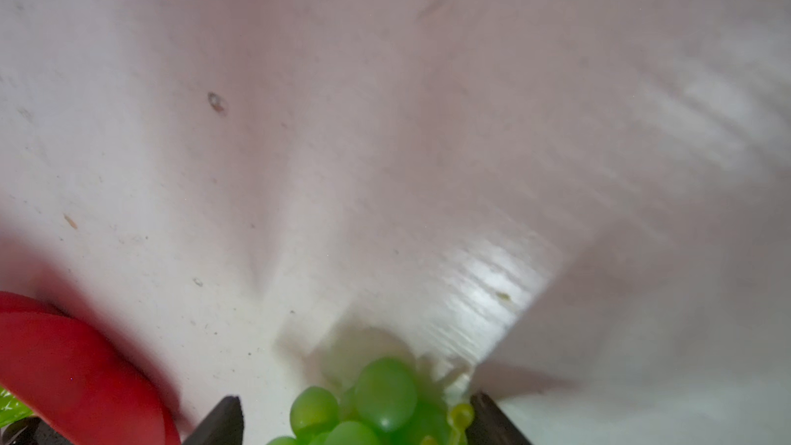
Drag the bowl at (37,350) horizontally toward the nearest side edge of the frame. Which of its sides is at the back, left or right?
right
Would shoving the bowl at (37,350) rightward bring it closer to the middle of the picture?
yes
